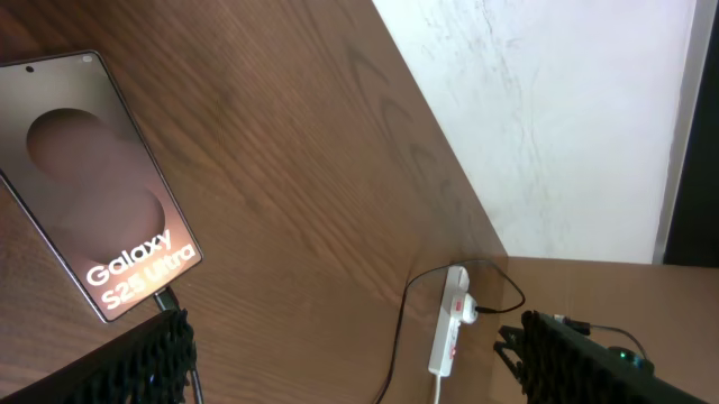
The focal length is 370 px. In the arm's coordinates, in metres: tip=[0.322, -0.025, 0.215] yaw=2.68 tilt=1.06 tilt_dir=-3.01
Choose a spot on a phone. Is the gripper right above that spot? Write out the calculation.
Phone: at (83, 178)
Spot straight below the gripper: (53, 265)
Offset right in the image ≈ 0.010 m
Offset up in the image ≈ 0.053 m
Image right, in the arm's axes = (cos(yaw), sin(yaw)) = (cos(2.68), sin(2.68)) = (-0.895, 0.445)
Image up, in the arm's axes = (-sin(yaw), cos(yaw)) = (-0.445, -0.895)
Move = offset right × image right + offset up × image up = 0.010 × (-0.895, 0.445) + 0.053 × (-0.445, -0.895) = (-0.033, -0.043) m
New position = tip + move = (0.322, -0.025) + (-0.033, -0.043) = (0.289, -0.068) m
Length of the move = √((-0.033)² + (-0.043)²) = 0.054 m
Lined up (within 0.02 m)? 0.054 ≥ 0.02, so no
